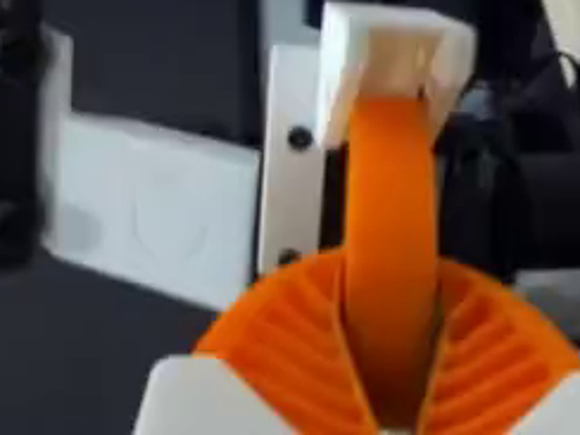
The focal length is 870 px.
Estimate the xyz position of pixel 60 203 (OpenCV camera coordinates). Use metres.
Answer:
(-0.083, -0.005, 0.328)

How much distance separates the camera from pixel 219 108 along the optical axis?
249.6 cm

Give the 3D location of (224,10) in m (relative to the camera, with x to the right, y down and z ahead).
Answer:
(-0.190, -0.616, 2.624)

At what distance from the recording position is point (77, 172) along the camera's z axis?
1.065 ft

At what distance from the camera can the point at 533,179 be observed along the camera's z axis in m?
0.425

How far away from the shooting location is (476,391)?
0.500ft

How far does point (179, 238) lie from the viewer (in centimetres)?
31.3

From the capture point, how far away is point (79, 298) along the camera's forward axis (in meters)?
2.169

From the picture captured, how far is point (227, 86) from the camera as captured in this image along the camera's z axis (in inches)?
99.43

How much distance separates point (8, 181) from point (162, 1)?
2378 millimetres

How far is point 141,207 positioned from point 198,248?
1.02 inches

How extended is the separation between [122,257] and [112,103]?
86.75 inches

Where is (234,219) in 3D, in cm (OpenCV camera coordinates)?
(-1.9, 0.1, 30.1)

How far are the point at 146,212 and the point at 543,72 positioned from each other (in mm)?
367

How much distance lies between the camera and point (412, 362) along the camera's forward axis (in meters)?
0.170

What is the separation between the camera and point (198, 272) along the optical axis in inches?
12.30
